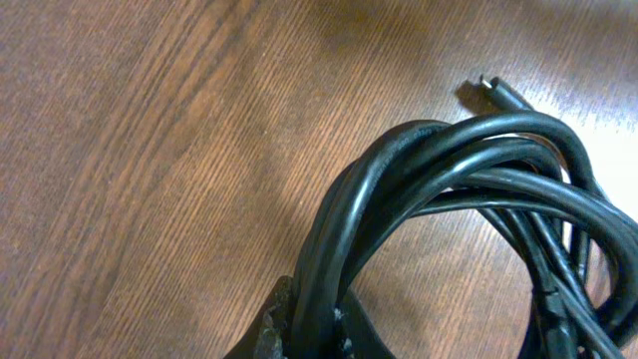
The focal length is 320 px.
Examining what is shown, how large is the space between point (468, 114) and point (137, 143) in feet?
0.584

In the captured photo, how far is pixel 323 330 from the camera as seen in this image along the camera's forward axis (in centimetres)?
7.5

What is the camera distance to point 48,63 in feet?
0.536

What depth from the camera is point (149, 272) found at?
15.7 cm

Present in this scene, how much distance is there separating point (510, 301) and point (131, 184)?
207 millimetres

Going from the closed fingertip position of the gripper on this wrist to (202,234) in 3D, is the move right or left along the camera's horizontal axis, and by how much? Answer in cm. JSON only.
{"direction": "left", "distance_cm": 5.7}

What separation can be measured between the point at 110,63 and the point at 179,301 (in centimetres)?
12.7

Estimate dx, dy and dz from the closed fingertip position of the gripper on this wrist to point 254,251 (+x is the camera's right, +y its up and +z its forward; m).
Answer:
(-0.032, -0.002, 0.068)

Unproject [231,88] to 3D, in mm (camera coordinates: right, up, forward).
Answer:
(-46, 48, 170)

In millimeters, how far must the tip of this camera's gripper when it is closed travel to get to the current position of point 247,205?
81

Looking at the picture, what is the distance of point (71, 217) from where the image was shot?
156 mm

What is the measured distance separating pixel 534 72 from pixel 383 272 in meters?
0.147

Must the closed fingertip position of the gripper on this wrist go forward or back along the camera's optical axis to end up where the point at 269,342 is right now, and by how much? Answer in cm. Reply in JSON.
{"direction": "back", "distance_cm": 3.6}

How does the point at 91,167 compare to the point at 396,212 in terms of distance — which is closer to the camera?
the point at 396,212

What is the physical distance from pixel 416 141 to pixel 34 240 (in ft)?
0.594

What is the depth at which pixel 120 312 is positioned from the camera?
0.505 feet

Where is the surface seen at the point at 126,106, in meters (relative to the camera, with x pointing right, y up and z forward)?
(-0.099, 0.038, 0.164)

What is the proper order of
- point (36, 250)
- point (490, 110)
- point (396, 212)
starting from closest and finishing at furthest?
point (396, 212) < point (36, 250) < point (490, 110)

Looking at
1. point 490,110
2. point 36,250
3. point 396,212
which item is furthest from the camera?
point 490,110

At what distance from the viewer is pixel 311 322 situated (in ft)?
0.239

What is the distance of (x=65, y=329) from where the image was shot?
151mm

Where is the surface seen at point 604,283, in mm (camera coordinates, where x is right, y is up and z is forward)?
(158, -57, 178)

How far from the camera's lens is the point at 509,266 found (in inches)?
6.88

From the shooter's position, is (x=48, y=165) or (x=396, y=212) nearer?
(x=396, y=212)

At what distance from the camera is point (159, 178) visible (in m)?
0.162

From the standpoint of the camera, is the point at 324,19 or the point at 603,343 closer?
the point at 603,343

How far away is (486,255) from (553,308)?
74 mm
